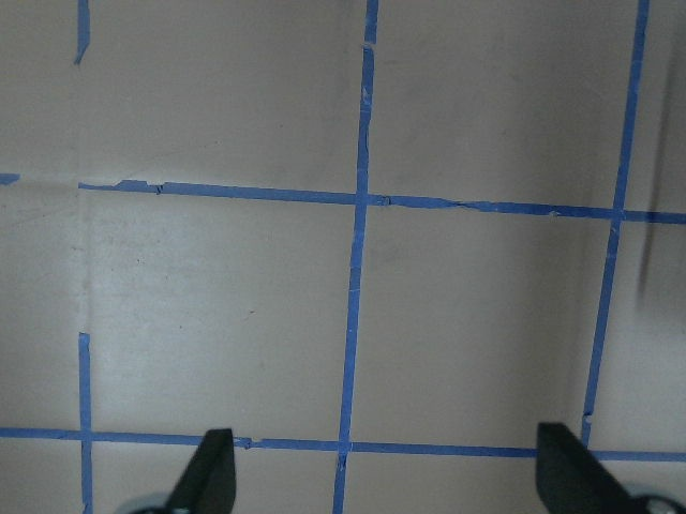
[request] Estimate how far from the lens pixel (460, 380) is. Tell me briefly.
[reply] 48.1 centimeters.
[request] Estimate how far from the lens pixel (538, 358) is. Tell me briefly.
[reply] 48.1 centimeters.
[request] Estimate how far from the lens pixel (593, 73) is. Tell me briefly.
[reply] 44.3 centimeters.
[request] Estimate how far from the lens pixel (293, 324) is. Tell me briefly.
[reply] 46.7 centimeters.
[request] Estimate how far from the lens pixel (388, 418) is. Tell me briefly.
[reply] 48.4 centimeters.
